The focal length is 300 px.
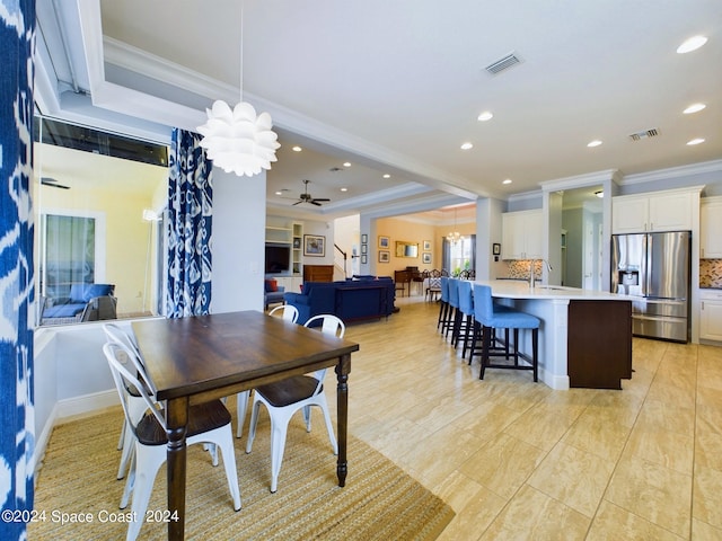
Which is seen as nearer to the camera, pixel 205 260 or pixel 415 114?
pixel 205 260

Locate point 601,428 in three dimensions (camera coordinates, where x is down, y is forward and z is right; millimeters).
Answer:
(1191, 2275, 1810)

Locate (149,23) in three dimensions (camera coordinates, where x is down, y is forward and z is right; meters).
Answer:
(-1.73, 2.12, -1.48)

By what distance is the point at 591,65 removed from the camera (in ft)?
8.23

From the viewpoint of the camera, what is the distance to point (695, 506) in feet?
5.11

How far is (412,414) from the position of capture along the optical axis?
2.49 m

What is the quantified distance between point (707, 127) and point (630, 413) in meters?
3.55

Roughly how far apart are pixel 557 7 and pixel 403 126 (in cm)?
185

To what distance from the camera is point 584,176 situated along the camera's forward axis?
5410mm

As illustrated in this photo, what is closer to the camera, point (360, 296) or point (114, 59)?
point (114, 59)

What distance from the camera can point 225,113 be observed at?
6.03 ft

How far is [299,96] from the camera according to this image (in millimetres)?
2996

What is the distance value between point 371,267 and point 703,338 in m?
6.90

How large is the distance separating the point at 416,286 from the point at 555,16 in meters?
9.99

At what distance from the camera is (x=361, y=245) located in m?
9.59

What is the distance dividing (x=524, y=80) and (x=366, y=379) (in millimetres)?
3227

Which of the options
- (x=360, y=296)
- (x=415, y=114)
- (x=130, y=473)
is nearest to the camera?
(x=130, y=473)

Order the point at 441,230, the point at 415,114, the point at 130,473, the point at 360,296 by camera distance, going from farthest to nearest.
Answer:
the point at 441,230
the point at 360,296
the point at 415,114
the point at 130,473

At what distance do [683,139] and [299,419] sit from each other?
18.4 ft

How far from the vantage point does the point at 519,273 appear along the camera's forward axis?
23.3 ft

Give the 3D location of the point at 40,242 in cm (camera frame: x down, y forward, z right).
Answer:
(-22, 243, -258)

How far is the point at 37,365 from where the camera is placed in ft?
6.31

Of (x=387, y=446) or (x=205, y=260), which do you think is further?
(x=205, y=260)
